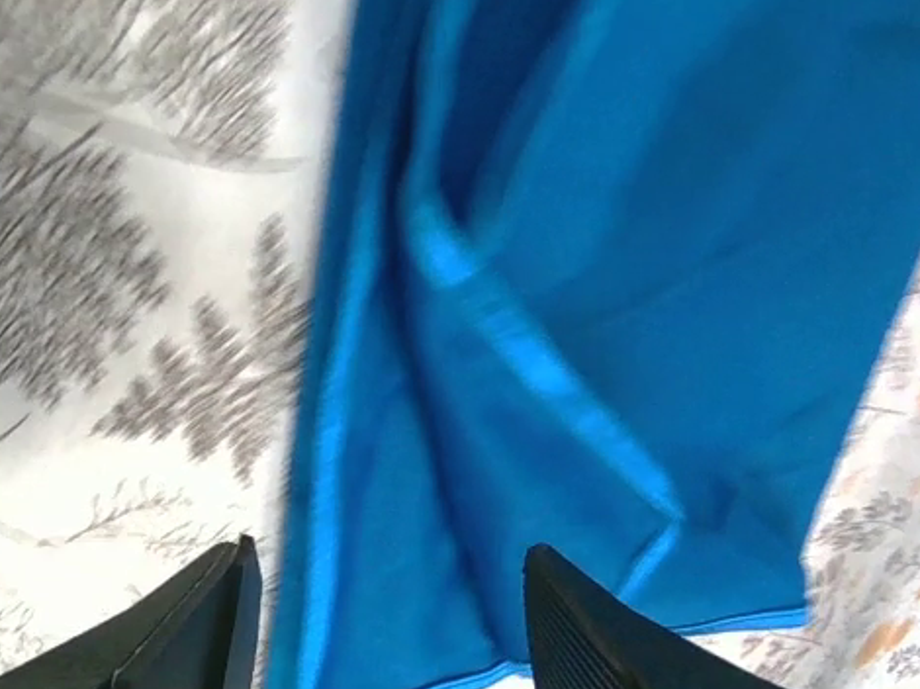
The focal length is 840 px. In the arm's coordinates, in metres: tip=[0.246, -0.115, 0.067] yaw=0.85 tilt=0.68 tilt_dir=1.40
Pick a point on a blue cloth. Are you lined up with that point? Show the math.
Blue cloth: pixel (650, 143)
Spot straight below the gripper: (247, 425)
Gap right in the picture ≈ 0.117 m
Gap up in the picture ≈ 0.049 m
Picture right, in the arm's axes = (cos(yaw), sin(yaw)) = (cos(0.85), sin(0.85)) = (0.660, 0.751)
Picture up, in the arm's axes = (-sin(yaw), cos(yaw)) = (-0.751, 0.660)
Move = gap right × picture right + gap up × picture up = 0.117 × (0.660, 0.751) + 0.049 × (-0.751, 0.660) = (0.040, 0.120) m
Goal = tip + move = (0.246, -0.115) + (0.040, 0.120) = (0.286, 0.005) m
Length of the move = √(0.040² + 0.120²) = 0.126 m
Lined up (within 0.02 m)? 0.126 ≥ 0.02, so no
